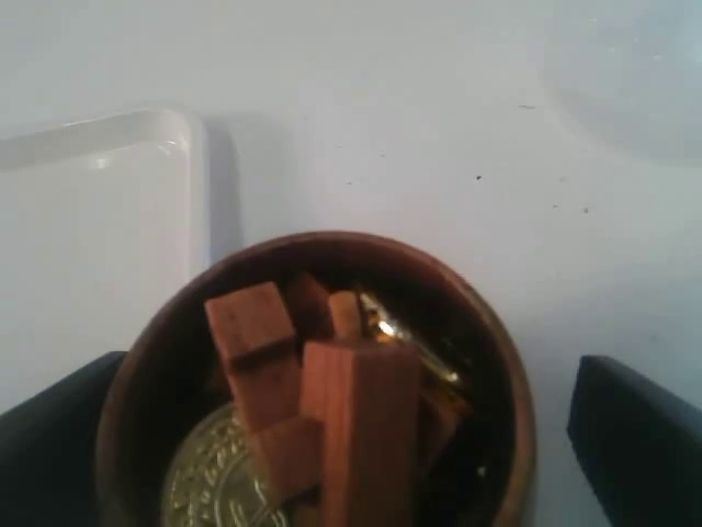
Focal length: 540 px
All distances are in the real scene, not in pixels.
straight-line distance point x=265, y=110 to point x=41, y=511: 0.195 m
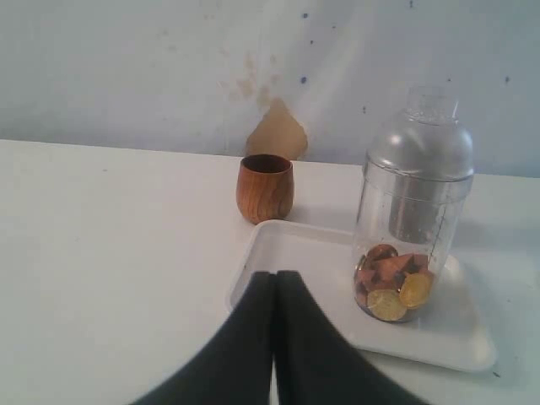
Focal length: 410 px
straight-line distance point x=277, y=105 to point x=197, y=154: 0.168 m
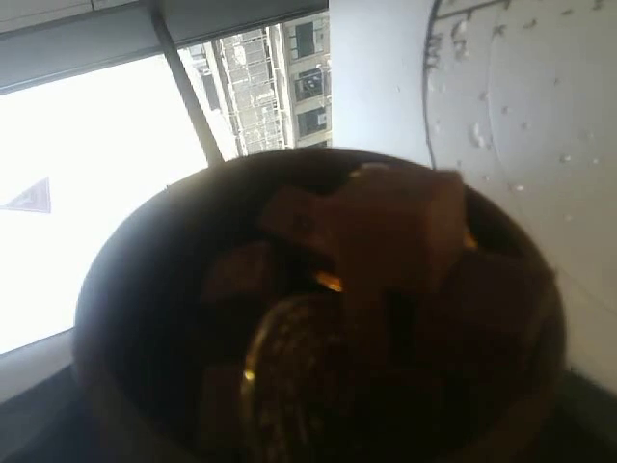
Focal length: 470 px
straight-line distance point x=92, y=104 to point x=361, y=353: 1.834 m
